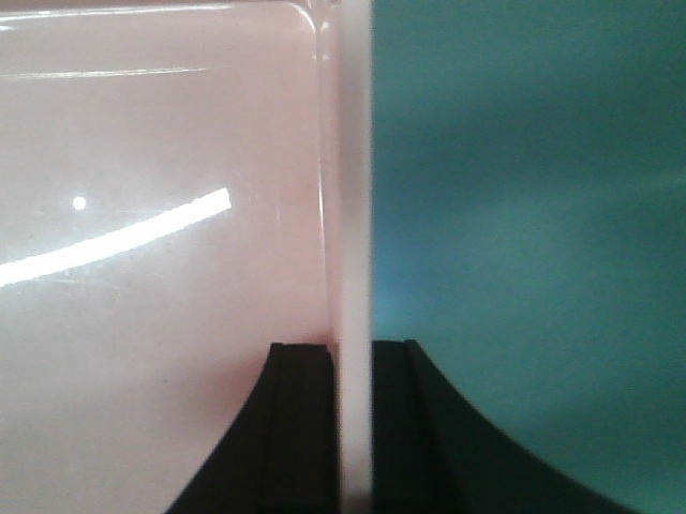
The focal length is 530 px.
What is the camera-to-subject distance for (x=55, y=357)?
0.175 meters

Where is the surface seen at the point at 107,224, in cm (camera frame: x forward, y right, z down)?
(17.1, -7.6, -0.5)

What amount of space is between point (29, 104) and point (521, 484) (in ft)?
0.569

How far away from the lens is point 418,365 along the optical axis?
9.7 cm

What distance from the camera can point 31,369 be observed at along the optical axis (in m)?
0.175

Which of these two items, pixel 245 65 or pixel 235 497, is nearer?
pixel 235 497

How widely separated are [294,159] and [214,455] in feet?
0.373

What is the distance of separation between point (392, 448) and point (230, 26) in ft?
0.460

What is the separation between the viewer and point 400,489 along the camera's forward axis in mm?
72

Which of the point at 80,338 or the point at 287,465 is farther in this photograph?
the point at 80,338

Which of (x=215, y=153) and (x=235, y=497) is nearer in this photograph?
(x=235, y=497)

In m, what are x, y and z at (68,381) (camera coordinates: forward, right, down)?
(0.176, -0.090, 0.047)

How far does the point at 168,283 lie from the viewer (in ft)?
0.569

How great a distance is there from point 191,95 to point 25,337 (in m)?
0.095

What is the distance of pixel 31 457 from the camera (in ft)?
0.576

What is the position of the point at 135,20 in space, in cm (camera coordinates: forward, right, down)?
(16.7, -6.5, -6.9)

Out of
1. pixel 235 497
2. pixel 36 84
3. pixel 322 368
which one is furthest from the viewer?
pixel 36 84

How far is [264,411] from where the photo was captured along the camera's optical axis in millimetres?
85

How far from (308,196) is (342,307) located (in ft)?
0.125

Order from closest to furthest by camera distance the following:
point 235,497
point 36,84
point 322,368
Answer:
point 235,497 → point 322,368 → point 36,84

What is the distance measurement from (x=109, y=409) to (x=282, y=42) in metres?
0.133

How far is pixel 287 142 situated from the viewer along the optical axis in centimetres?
17.3

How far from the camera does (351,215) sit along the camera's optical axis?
17.8 centimetres
